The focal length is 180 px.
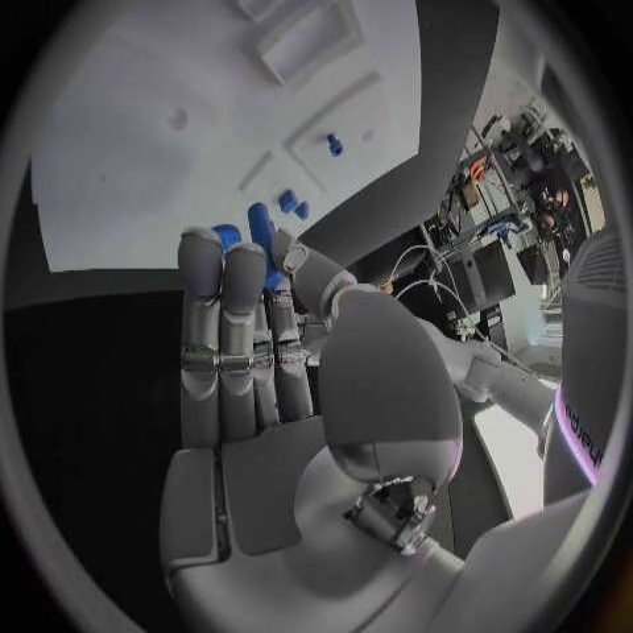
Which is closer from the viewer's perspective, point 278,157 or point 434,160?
point 278,157

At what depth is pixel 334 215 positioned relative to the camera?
1.071ft

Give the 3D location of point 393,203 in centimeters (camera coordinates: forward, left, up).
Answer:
(35.8, -19.5, 21.1)

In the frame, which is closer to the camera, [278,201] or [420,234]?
[278,201]

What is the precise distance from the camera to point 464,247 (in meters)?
0.82

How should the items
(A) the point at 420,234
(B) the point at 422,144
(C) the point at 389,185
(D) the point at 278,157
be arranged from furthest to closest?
(A) the point at 420,234 > (C) the point at 389,185 > (B) the point at 422,144 > (D) the point at 278,157

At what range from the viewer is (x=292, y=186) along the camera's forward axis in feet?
0.68

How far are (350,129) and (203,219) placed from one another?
0.19 meters

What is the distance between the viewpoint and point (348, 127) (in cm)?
14.7

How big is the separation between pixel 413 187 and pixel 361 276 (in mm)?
1059

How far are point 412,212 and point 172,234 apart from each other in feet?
1.85

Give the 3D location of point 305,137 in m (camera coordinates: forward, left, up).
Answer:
(0.147, 0.005, 0.147)

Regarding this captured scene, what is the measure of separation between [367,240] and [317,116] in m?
0.43

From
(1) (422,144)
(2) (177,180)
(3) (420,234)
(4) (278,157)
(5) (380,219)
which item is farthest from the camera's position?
(3) (420,234)

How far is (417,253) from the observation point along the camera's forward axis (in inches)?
44.73

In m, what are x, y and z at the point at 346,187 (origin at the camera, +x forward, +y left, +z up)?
(0.254, -0.058, 0.165)

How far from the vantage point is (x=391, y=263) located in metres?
1.23

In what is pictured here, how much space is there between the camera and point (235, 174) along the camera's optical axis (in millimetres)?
158

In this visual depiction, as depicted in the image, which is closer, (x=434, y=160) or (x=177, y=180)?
(x=177, y=180)

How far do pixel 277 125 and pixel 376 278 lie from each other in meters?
1.31

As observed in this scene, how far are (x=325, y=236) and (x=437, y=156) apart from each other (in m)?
0.28

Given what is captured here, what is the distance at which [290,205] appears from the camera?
8.21 inches

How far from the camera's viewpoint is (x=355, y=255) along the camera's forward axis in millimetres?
614
